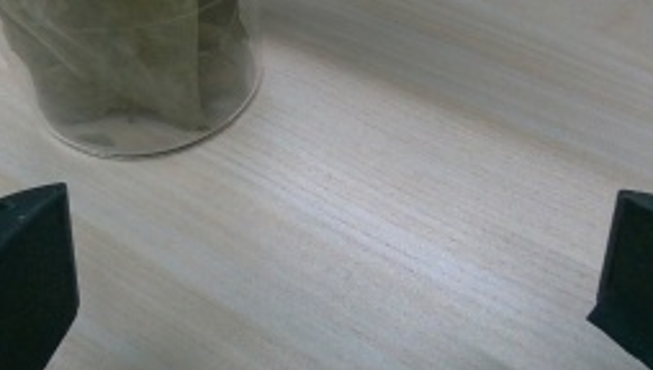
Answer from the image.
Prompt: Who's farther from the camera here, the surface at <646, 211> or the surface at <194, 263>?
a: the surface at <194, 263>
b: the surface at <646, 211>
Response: a

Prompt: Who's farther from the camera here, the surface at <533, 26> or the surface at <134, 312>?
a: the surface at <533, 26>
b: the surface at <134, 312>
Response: a

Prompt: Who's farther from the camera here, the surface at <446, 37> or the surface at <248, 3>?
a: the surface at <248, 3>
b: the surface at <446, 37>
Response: b

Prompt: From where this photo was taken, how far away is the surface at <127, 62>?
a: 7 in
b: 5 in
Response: b

